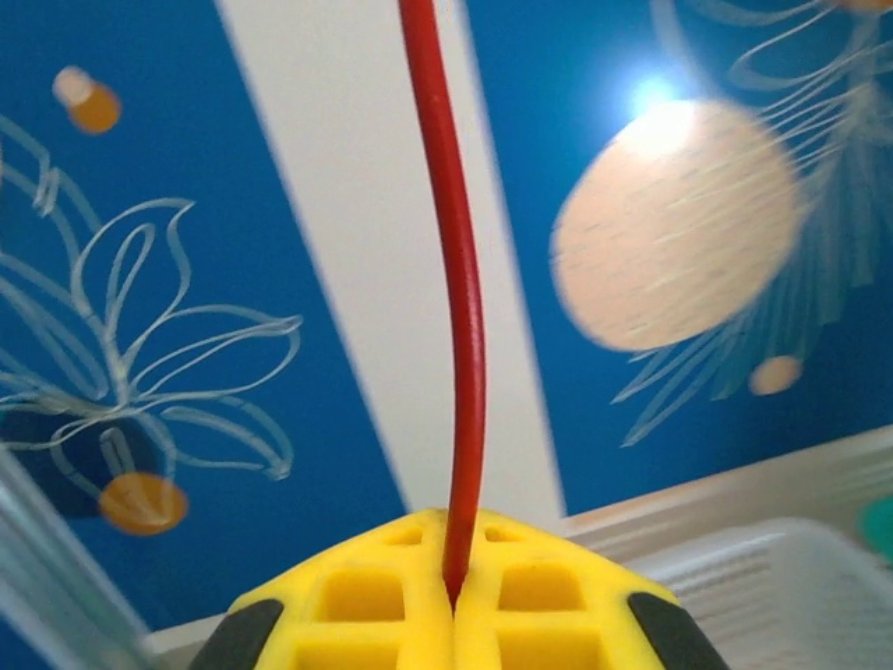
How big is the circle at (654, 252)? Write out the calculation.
True size ≈ 17.4 cm
Opposite edges: (586, 334), (762, 125)
Size in pixels = √((762 − 586)² + (334 − 125)²) = 273 px
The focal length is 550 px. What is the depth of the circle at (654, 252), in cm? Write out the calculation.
Distance from the camera = focal length × true size / size in pixels = 550 × 17.4 / 273 = 35.1 cm
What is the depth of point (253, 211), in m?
0.330
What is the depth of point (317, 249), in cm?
34.5
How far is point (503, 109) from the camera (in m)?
0.322
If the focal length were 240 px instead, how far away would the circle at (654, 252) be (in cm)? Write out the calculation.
Distance from the camera = focal length × true size / size in pixels = 240 × 17.4 / 273 = 15.3 cm
